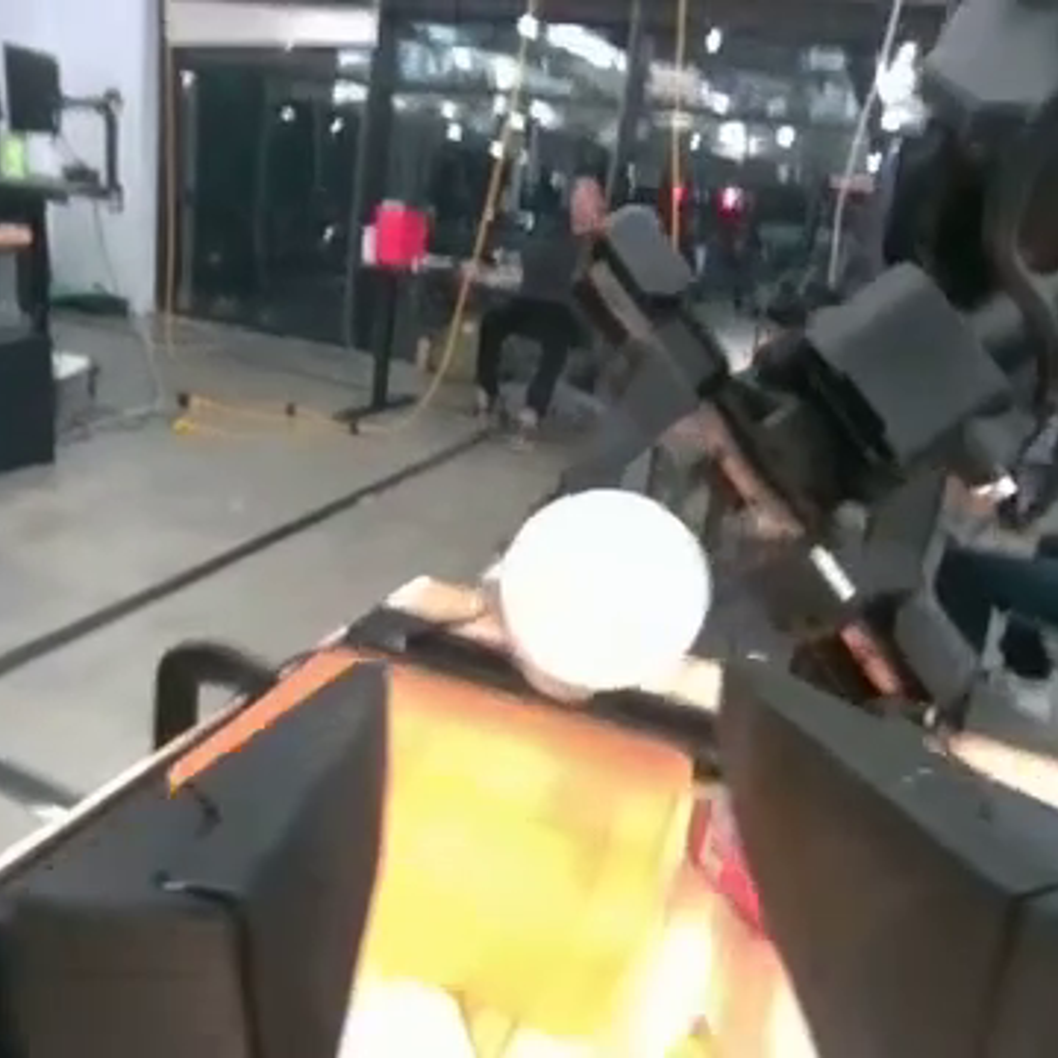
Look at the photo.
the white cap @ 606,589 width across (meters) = 0.049
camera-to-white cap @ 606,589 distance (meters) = 0.220
